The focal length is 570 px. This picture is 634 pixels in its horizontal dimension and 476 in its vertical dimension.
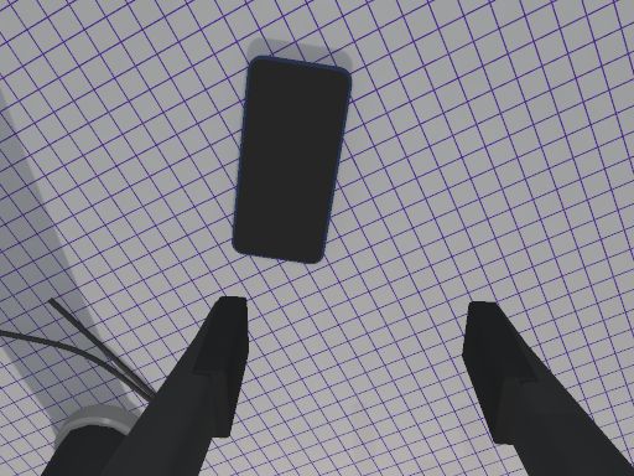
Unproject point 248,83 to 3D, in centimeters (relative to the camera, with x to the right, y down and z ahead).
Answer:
(-4.8, -10.7, 39.3)

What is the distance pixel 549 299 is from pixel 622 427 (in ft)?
0.511

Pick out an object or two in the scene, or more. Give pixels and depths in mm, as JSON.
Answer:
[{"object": "phone", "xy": [289, 158], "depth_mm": 413}]

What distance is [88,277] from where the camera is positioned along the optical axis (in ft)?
1.535

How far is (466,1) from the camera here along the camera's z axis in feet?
1.231

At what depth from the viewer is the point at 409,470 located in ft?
1.771

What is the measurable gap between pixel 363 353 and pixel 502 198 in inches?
6.86

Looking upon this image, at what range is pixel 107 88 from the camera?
406mm

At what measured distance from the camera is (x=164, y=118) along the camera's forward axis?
1.355 feet

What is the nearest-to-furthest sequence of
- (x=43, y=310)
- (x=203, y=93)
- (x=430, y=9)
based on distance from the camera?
1. (x=430, y=9)
2. (x=203, y=93)
3. (x=43, y=310)

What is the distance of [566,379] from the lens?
1.615 ft

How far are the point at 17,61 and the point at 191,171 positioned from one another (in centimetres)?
14.1

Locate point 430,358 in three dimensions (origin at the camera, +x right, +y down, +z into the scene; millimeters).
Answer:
(98, 104, 488)

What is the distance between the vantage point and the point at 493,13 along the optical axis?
1.238 feet

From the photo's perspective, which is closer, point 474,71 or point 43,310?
point 474,71

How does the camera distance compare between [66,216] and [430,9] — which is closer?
[430,9]

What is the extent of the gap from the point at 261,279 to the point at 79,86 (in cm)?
19.8

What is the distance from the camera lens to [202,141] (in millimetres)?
419
